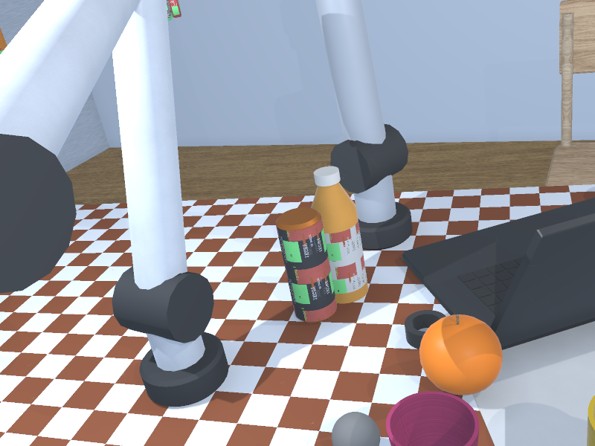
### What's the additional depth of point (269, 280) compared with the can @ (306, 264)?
about 14.9 cm

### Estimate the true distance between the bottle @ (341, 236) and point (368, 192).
about 14.8 cm

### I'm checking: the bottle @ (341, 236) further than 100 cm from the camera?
no

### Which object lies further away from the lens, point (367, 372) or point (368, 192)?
point (368, 192)

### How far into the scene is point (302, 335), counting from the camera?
about 73.3 cm

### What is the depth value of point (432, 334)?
about 58.9 cm

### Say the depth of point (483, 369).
about 56.4 cm

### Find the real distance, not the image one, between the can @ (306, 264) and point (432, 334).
about 17.9 cm

